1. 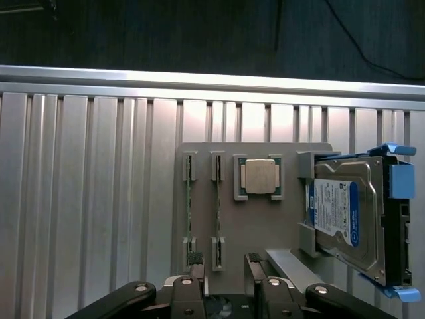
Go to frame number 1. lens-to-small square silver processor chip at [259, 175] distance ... 0.332 meters.
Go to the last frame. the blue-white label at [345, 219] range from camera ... 0.248 meters.
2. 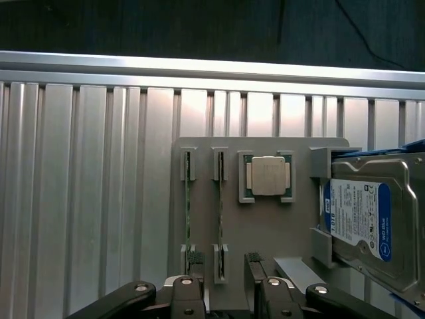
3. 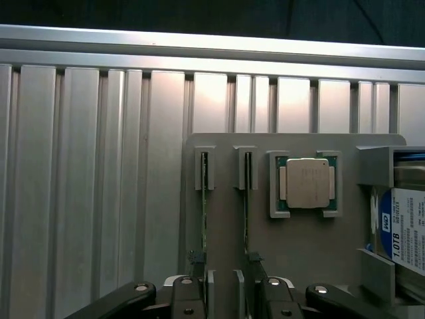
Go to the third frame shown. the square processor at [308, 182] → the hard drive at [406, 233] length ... 0.078 meters.
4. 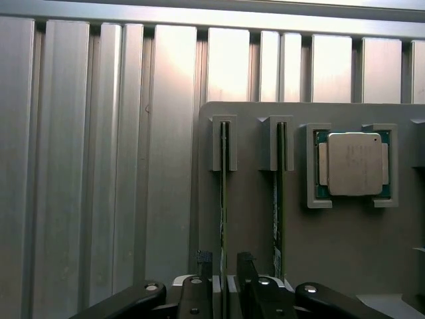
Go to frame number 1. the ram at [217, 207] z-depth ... 0.335 meters.
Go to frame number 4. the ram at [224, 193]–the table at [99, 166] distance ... 0.095 meters.
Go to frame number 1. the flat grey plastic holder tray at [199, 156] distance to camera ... 0.345 meters.
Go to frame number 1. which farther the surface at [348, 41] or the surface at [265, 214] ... The surface at [348, 41].
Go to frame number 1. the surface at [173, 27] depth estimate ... 1.224 meters.
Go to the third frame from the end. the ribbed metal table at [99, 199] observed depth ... 0.304 meters.
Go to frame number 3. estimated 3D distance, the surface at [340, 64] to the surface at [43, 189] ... 0.306 meters.
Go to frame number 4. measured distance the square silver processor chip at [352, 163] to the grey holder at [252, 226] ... 0.080 meters.
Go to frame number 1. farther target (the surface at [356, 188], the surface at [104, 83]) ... The surface at [104, 83].
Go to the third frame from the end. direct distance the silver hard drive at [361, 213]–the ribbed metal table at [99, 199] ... 0.272 meters.
